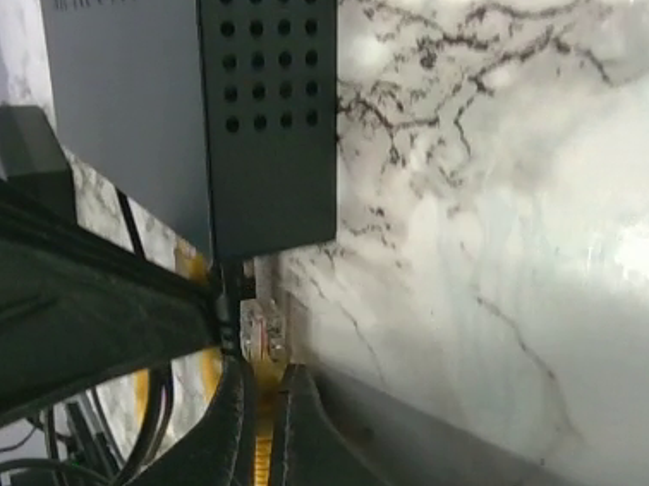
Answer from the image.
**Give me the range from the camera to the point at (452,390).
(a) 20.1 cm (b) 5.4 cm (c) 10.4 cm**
c

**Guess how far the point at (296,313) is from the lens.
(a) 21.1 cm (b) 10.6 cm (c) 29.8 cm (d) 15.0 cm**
d

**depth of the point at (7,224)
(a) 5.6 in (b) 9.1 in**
a

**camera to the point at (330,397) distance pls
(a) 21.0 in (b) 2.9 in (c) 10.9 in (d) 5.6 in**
d

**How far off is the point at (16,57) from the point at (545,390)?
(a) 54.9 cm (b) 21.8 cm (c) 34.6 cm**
a

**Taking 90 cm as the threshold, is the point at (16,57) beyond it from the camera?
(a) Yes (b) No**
b

